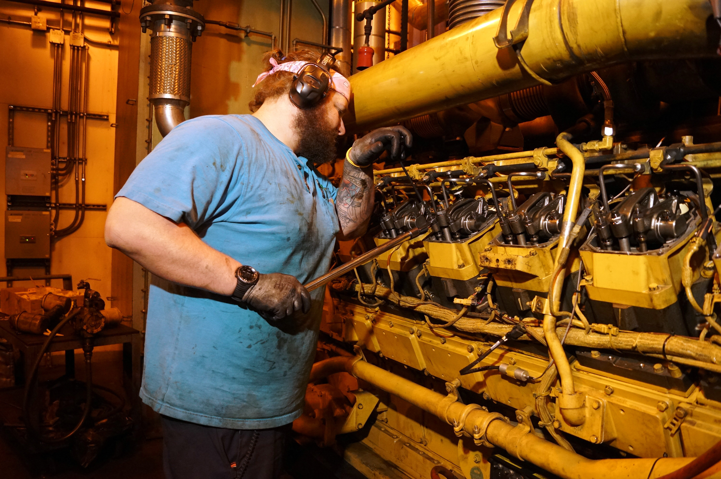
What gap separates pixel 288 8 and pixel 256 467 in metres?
3.48

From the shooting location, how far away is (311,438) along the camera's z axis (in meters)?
2.98

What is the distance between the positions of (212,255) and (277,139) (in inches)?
20.0

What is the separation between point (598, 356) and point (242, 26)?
3351 millimetres

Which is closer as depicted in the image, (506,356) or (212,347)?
(212,347)

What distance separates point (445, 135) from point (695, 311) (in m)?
1.59

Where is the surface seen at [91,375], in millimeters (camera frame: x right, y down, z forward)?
(-2233, 1129, 4242)

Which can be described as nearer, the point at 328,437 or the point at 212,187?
the point at 212,187

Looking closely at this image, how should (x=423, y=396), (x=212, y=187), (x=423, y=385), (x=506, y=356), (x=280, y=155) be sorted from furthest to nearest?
(x=423, y=385) → (x=423, y=396) → (x=506, y=356) → (x=280, y=155) → (x=212, y=187)

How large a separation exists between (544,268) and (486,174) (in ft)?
1.67

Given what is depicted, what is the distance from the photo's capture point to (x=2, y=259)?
5.59 meters

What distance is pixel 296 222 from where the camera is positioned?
152 centimetres

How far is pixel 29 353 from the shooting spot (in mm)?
3197

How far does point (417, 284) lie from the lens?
2.30m

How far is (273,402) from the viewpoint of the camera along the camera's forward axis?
156 cm

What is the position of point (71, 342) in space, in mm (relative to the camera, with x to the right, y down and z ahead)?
(-1860, 666, 3287)

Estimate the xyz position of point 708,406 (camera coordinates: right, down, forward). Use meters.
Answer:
(0.97, 0.47, 1.42)

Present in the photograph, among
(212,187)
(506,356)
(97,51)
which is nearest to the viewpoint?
(212,187)

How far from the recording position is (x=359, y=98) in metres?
2.21

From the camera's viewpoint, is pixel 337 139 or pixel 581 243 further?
pixel 337 139

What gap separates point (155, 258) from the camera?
49.9 inches

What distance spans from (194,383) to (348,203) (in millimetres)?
849

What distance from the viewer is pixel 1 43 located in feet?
18.2
